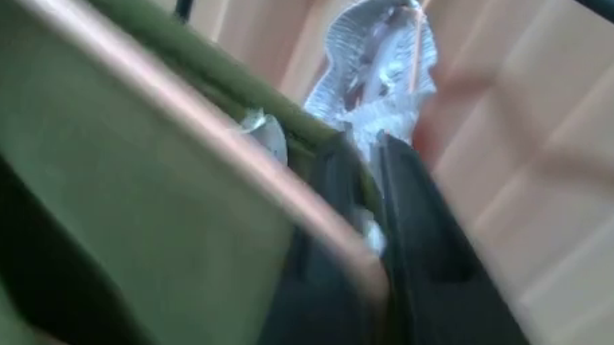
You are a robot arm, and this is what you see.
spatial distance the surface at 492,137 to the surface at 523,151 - 0.042m
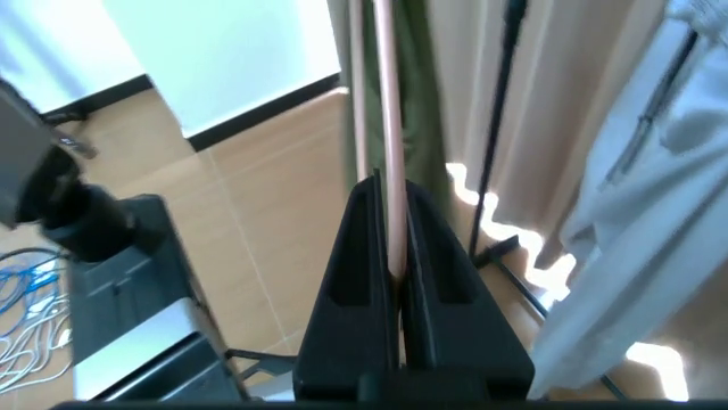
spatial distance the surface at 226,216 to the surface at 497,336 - 1.512m
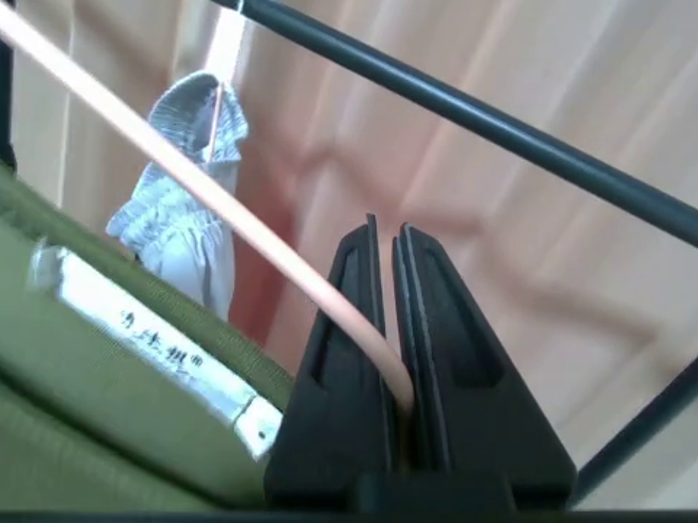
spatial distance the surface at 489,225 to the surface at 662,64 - 0.242m
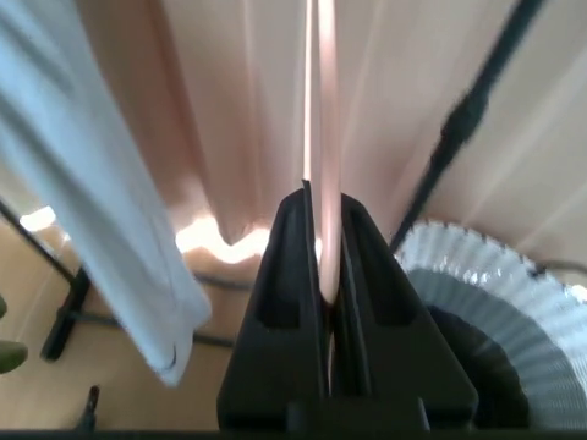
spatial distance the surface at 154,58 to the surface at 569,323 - 0.836m
